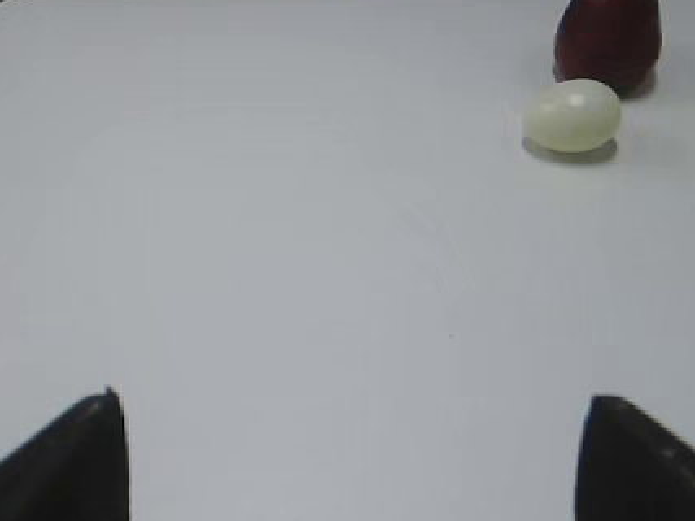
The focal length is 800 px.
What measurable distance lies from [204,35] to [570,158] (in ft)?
0.99

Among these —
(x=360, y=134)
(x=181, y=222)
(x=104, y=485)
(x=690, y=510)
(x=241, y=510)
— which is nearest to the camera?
(x=690, y=510)

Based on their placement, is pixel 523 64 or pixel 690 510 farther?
pixel 523 64

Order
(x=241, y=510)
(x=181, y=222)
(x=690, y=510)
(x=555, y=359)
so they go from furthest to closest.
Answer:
1. (x=181, y=222)
2. (x=555, y=359)
3. (x=241, y=510)
4. (x=690, y=510)

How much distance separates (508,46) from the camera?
0.61 metres

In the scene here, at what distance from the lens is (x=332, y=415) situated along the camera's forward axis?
1.285 ft

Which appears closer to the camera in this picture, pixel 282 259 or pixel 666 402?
pixel 666 402

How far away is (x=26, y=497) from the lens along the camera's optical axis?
88 millimetres

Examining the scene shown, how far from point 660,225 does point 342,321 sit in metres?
0.20

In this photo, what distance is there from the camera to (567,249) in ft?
1.53

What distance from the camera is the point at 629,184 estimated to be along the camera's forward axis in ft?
1.66

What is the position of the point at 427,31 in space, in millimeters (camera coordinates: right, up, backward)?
(63, 181, -629)

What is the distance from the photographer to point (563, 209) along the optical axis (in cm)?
49.1

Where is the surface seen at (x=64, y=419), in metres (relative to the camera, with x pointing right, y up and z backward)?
(-0.038, -0.021, -0.107)

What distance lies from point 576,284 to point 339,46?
280mm

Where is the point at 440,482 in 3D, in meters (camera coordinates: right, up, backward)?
(0.042, -0.101, -0.367)

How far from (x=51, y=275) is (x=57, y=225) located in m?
0.04

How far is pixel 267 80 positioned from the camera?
58.5 cm

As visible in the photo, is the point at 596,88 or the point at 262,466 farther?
the point at 596,88

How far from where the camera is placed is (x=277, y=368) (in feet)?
1.35

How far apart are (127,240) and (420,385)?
0.645ft

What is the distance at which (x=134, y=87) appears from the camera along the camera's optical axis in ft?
1.91

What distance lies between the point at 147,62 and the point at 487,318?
33.7 cm
